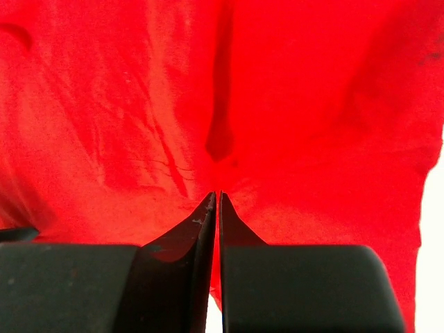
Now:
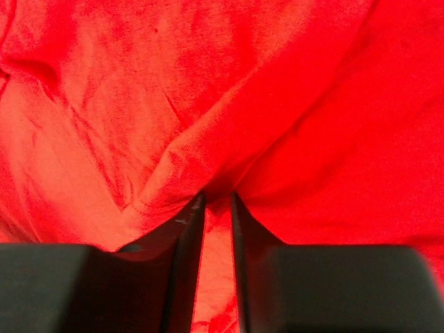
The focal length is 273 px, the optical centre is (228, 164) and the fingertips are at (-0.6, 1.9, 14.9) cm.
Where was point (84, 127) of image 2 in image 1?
[55, 81]
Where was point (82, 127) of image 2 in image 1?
[53, 82]
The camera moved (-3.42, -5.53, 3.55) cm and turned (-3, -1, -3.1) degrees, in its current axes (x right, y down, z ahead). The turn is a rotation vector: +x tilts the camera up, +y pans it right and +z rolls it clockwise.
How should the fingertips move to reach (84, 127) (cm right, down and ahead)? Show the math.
Same point in image 1: (55, 81)
Lens distortion: small
Corrected for the turn = (55, 81) rotated by (3, 1, 3.1) degrees = (64, 57)
Shift in y = 57 - 127 = -70 px
Pixels from centre = 57 - 164 = -107 px
Depth = (focal length * move down - pixels from centre * move ahead) / shift = (273 * (-5.53) - (-107) * 3.55) / (-70) = (-1509.69 - (-379.85)) / (-70) = -1129.84 / (-70) = 16.1 cm
Right of the camera = (x - centre x) * depth / focal length = (84 - 228) * 16.1 / 273 = -8.5 cm
Down from the camera = (y - centre y) * depth / focal length = (127 - 164) * 16.1 / 273 = -2.2 cm
From the fingertips = (right, down, depth) - fingertips = (-8.5, -2.2, 16.1) - (-0.6, 1.9, 14.9) = (-7.9, -4.1, 1.2) cm
Between the fingers? no
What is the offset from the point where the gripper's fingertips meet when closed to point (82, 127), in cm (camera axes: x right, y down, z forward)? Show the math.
Same point in image 1: (53, 82)
Lens distortion: small
Corrected for the turn = (53, 82) rotated by (3, 1, 3.1) degrees = (62, 58)
Shift in y = 58 - 127 = -69 px
Pixels from centre = 58 - 164 = -106 px
Depth = (focal length * move down - pixels from centre * move ahead) / shift = (273 * (-5.53) - (-106) * 3.55) / (-69) = (-1509.69 - (-376.3)) / (-69) = -1133.39 / (-69) = 16.4 cm
Right of the camera = (x - centre x) * depth / focal length = (82 - 228) * 16.4 / 273 = -8.8 cm
Down from the camera = (y - centre y) * depth / focal length = (127 - 164) * 16.4 / 273 = -2.2 cm
From the fingertips = (right, down, depth) - fingertips = (-8.8, -2.2, 16.4) - (-0.6, 1.9, 14.9) = (-8.2, -4.1, 1.5) cm
Between the fingers? no
